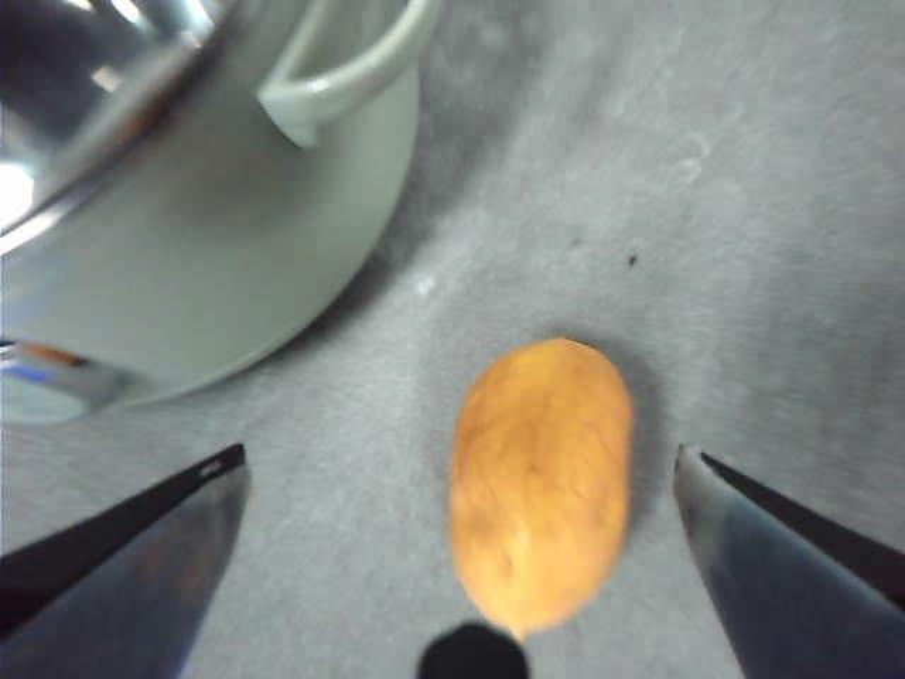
Question: How far is the lid at (77, 45) from where the picture was taken?
Options: 9.3 centimeters | 16.1 centimeters | 27.9 centimeters
Answer: 27.9 centimeters

Question: What two moves in the plane at right angles to the fingers would put the TCP in line with the lid at (77, 45)?
Options: 16.8 centimeters to the right, 9.1 centimeters down | 16.8 centimeters to the right, 9.1 centimeters up | 16.8 centimeters to the left, 9.1 centimeters up | 16.8 centimeters to the left, 9.1 centimeters down
Answer: 16.8 centimeters to the left, 9.1 centimeters up

Question: How much more forward travel do the fingers need to be level with the pot at (212, 204)?
Options: 8.4 centimeters | 5.8 centimeters
Answer: 5.8 centimeters

Question: To grab the pot at (212, 204), do I steer left or right?
Options: left | right
Answer: left

